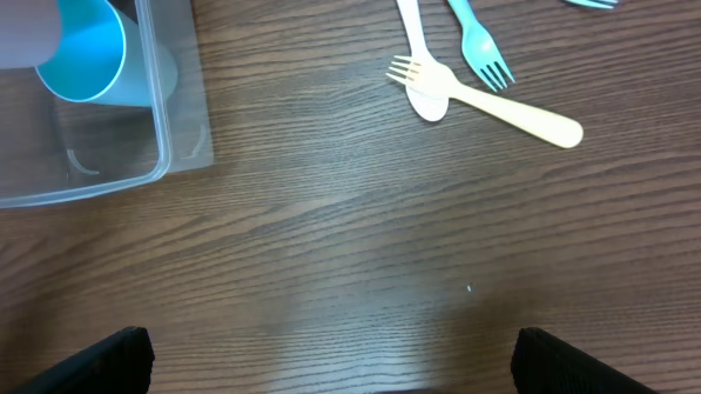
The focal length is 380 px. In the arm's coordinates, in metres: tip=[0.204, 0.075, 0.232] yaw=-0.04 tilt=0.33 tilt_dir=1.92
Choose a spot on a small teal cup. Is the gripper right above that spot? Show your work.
Small teal cup: at (93, 72)
Spot straight below the gripper: (364, 217)
Error right in the image ≈ -0.198 m
Error up in the image ≈ 0.111 m
Image right, in the arm's axes = (cos(yaw), sin(yaw)) = (cos(-0.04), sin(-0.04)) = (0.999, -0.040)
Image up, in the arm's axes = (-sin(yaw), cos(yaw)) = (0.040, 0.999)
Move = error right × image right + error up × image up = -0.198 × (0.999, -0.040) + 0.111 × (0.040, 0.999) = (-0.193, 0.119) m
New position = tip + move = (0.204, 0.075) + (-0.193, 0.119) = (0.011, 0.194) m
Distance to move = √((-0.193)² + 0.119²) = 0.227 m
Lined up (within 0.02 m)? 0.227 ≥ 0.02, so no
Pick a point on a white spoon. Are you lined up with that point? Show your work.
White spoon: at (430, 106)
Spot straight below the gripper: (364, 217)
Error right in the image ≈ 0.051 m
Error up in the image ≈ 0.092 m
Image right, in the arm's axes = (cos(yaw), sin(yaw)) = (cos(-0.04), sin(-0.04)) = (0.999, -0.040)
Image up, in the arm's axes = (-sin(yaw), cos(yaw)) = (0.040, 0.999)
Move = error right × image right + error up × image up = 0.051 × (0.999, -0.040) + 0.092 × (0.040, 0.999) = (0.055, 0.090) m
New position = tip + move = (0.204, 0.075) + (0.055, 0.090) = (0.259, 0.165) m
Distance to move = √(0.055² + 0.090²) = 0.105 m
Lined up (within 0.02 m)? 0.105 ≥ 0.02, so no
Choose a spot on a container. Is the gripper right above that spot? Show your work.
Container: at (49, 151)
Spot straight below the gripper: (364, 217)
Error right in the image ≈ -0.316 m
Error up in the image ≈ 0.056 m
Image right, in the arm's axes = (cos(yaw), sin(yaw)) = (cos(-0.04), sin(-0.04)) = (0.999, -0.040)
Image up, in the arm's axes = (-sin(yaw), cos(yaw)) = (0.040, 0.999)
Move = error right × image right + error up × image up = -0.316 × (0.999, -0.040) + 0.056 × (0.040, 0.999) = (-0.313, 0.069) m
New position = tip + move = (0.204, 0.075) + (-0.313, 0.069) = (-0.109, 0.144) m
Distance to move = √((-0.313)² + 0.069²) = 0.321 m
Lined up (within 0.02 m)? 0.321 ≥ 0.02, so no
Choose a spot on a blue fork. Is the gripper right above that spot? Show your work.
Blue fork: at (483, 54)
Spot straight below the gripper: (364, 217)
Error right in the image ≈ 0.091 m
Error up in the image ≈ 0.132 m
Image right, in the arm's axes = (cos(yaw), sin(yaw)) = (cos(-0.04), sin(-0.04)) = (0.999, -0.040)
Image up, in the arm's axes = (-sin(yaw), cos(yaw)) = (0.040, 0.999)
Move = error right × image right + error up × image up = 0.091 × (0.999, -0.040) + 0.132 × (0.040, 0.999) = (0.096, 0.128) m
New position = tip + move = (0.204, 0.075) + (0.096, 0.128) = (0.300, 0.203) m
Distance to move = √(0.096² + 0.128²) = 0.160 m
Lined up (within 0.02 m)? 0.160 ≥ 0.02, so no
